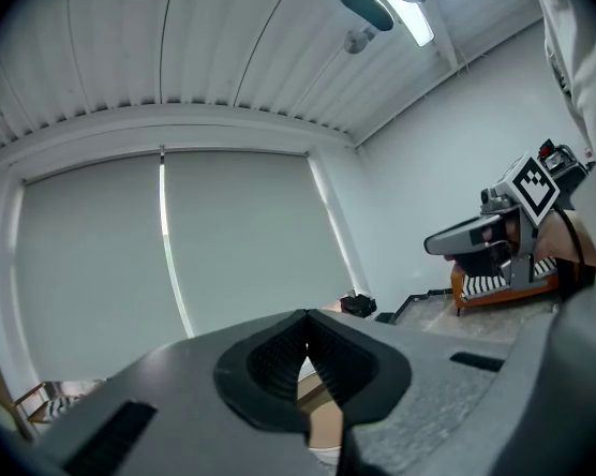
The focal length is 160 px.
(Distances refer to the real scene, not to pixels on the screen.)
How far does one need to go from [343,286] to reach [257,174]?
1615mm

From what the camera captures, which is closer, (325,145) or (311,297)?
(311,297)

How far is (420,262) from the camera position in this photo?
2018mm

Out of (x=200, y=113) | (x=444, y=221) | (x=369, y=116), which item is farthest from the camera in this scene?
(x=369, y=116)

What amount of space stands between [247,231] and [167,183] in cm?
84.1

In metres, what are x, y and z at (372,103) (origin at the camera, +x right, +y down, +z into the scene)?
(1.032, -1.863, 1.697)

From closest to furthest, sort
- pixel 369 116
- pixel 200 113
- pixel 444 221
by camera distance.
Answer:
1. pixel 200 113
2. pixel 444 221
3. pixel 369 116

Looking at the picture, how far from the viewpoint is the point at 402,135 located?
180.4 cm

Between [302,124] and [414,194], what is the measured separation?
1.78m

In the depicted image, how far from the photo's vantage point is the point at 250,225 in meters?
1.47

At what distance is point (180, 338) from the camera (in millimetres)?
963

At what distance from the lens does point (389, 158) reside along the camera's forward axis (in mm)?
2050

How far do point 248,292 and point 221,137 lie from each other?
1.51 meters

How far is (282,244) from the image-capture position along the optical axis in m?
1.59

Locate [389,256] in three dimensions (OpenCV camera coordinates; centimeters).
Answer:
(131.1, 28.0, 212.3)

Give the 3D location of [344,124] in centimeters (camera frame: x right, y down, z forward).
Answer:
(70.2, -170.9, 206.4)

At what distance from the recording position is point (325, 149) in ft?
6.60

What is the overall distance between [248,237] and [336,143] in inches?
74.24

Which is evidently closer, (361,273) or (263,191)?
(263,191)

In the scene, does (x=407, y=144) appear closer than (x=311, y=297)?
No

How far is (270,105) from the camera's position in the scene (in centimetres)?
146.3

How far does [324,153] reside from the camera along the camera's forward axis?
197.0 centimetres

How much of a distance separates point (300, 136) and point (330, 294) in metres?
1.95
